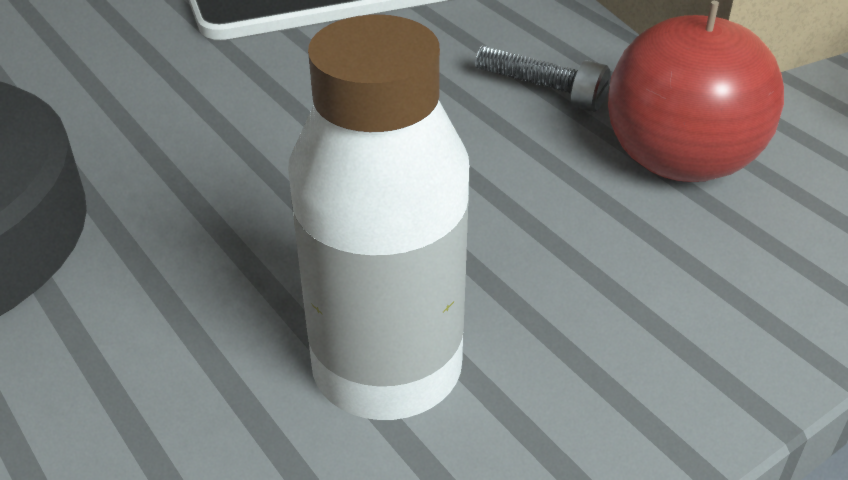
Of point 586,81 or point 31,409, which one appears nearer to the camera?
point 31,409

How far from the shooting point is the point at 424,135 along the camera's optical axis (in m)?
0.227

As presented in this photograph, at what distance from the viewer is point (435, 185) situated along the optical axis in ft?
0.759

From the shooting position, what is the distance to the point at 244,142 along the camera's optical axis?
0.377 m

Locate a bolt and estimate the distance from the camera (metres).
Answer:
(577,84), 0.381 metres

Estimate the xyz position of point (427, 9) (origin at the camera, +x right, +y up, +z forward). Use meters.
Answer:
(0.002, 0.107, 0.454)

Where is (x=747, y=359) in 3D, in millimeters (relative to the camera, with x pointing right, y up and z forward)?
(97, -36, 295)

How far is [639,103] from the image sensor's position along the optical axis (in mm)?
331

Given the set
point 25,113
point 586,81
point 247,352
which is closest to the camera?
point 247,352

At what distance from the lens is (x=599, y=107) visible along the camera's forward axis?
0.392 meters

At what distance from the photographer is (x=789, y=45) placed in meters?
0.405

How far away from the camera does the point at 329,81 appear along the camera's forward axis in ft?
0.708

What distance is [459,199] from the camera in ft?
0.787

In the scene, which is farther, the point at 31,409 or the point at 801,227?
the point at 801,227

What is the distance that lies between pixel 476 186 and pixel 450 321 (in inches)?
4.01

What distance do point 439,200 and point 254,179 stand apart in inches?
5.69

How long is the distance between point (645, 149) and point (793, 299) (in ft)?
0.229

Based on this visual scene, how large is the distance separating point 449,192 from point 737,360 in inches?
4.61
